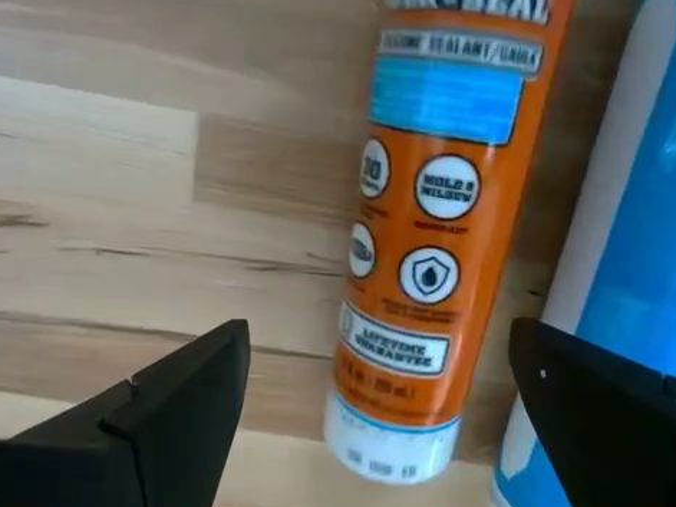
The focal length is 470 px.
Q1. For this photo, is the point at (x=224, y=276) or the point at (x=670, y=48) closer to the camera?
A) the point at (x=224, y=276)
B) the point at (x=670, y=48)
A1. B

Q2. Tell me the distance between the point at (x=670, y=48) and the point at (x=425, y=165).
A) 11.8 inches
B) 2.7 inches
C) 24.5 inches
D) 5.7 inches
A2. B

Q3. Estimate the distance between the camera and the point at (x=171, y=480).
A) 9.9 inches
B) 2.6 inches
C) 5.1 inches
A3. B

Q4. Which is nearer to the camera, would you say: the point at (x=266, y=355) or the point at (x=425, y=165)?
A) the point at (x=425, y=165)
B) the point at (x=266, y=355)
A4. A

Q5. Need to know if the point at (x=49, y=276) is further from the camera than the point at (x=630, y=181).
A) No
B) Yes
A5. B

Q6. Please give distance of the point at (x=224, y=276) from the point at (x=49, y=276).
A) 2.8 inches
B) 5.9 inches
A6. A

